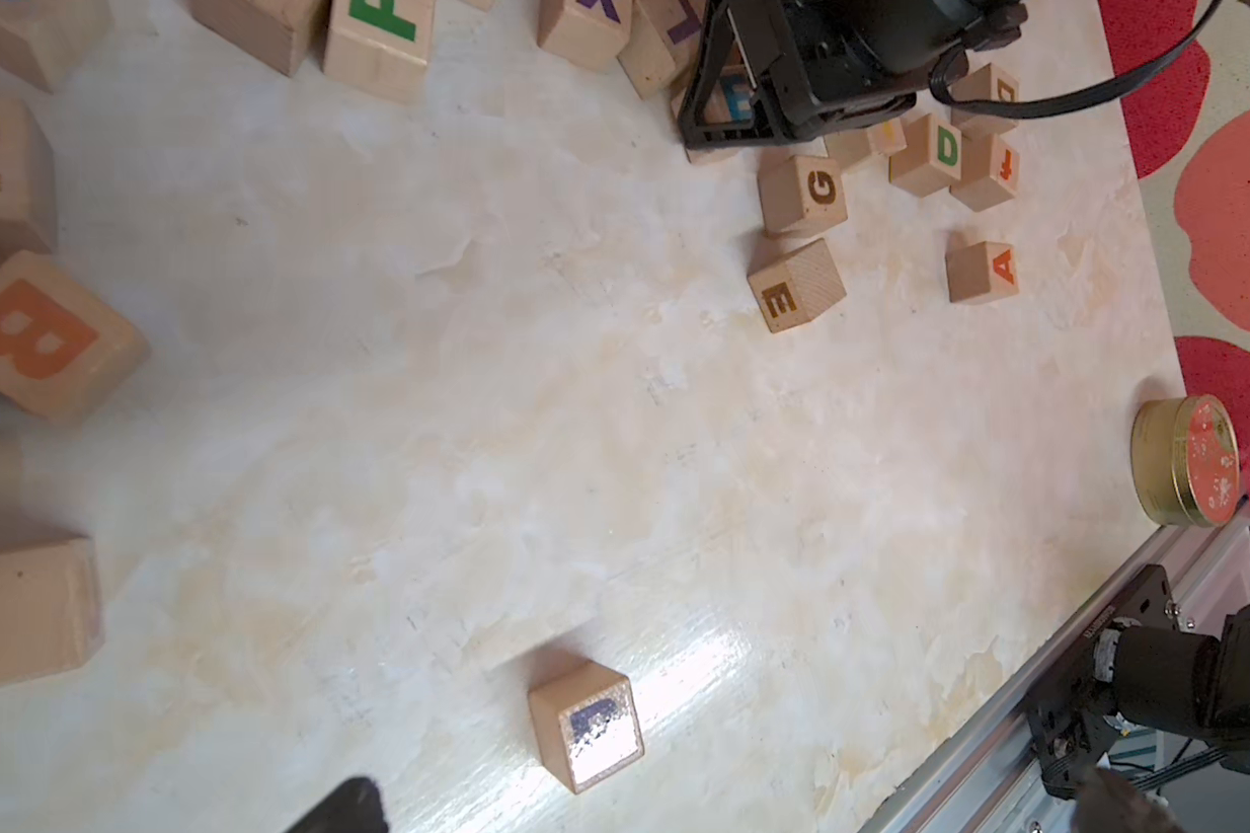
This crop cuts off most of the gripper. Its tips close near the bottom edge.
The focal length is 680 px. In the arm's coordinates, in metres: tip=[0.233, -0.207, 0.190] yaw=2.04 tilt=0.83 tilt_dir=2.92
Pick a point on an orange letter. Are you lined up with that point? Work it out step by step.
Orange letter: at (17, 319)
Where the gripper would land, going straight down: (430, 634)
Error right in the image ≈ -0.106 m
Error up in the image ≈ 0.083 m
Image right, in the arm's axes = (cos(yaw), sin(yaw)) = (cos(2.04), sin(2.04)) = (-0.452, 0.892)
Image up, in the arm's axes = (-sin(yaw), cos(yaw)) = (-0.892, -0.452)
Move = error right · image right + error up · image up = -0.106 · (-0.452, 0.892) + 0.083 · (-0.892, -0.452) = (-0.026, -0.132) m
Goal = tip + move = (0.233, -0.207) + (-0.026, -0.132) = (0.207, -0.339) m
Length of the move = √((-0.026)² + (-0.132)²) = 0.135 m
Lined up (within 0.02 m)? 0.135 ≥ 0.02, so no
